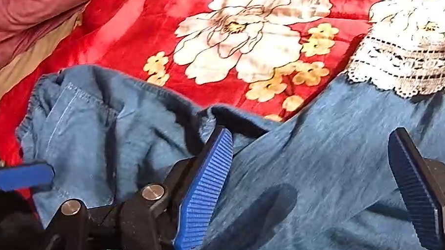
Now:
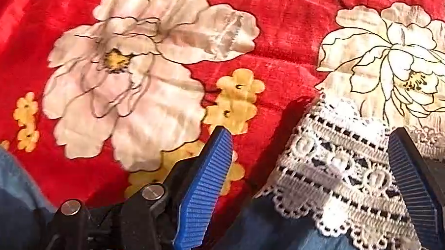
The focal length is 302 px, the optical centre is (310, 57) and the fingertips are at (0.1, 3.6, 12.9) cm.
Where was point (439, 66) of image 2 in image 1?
out of view
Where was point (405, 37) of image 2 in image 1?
[424, 4]
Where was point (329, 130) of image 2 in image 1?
[378, 42]
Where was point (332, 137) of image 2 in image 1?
[380, 46]
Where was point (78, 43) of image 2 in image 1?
[200, 22]
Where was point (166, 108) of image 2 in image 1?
[275, 47]
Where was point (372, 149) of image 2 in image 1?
[404, 51]
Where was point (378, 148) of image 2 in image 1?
[408, 51]
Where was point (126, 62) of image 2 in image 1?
[243, 27]
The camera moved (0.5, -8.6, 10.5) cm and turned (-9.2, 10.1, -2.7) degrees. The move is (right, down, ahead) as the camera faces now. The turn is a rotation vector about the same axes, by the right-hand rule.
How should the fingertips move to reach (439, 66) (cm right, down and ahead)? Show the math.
Match in image 1: out of view, so can't triangulate
Depth ≈ 18.6 cm
Right of the camera ≈ 8.5 cm
Down from the camera ≈ 0.6 cm
Offset = (right, down, depth) - fingertips = (8.5, 0.6, 18.6) - (0.1, 3.6, 12.9) = (8.4, -3.0, 5.7) cm
Would closing now pinch that exact spot? no
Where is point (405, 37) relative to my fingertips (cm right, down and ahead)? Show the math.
Match in image 1: (424, 4)
Lens distortion: small
With the camera's turn undone = (424, 4) rotated by (9.2, -10.1, 2.7) degrees = (373, -40)
Shift in y = -40 - 37 = -77 px
Pixels from centre = -40 - 57 = -97 px
Depth = (focal length · move down - pixels from centre · move ahead) / shift = (302 · (-8.6) - (-97) · 10.5) / (-77) = (-2597.2 - (-1018.5)) / (-77) = -1578.7 / (-77) = 20.5 cm
Right of the camera ≈ 6.8 cm
Down from the camera ≈ -1.4 cm
Offset = (right, down, depth) - fingertips = (6.8, -1.4, 20.5) - (0.1, 3.6, 12.9) = (6.7, -5.0, 7.6) cm
Would closing now pinch that exact spot? no
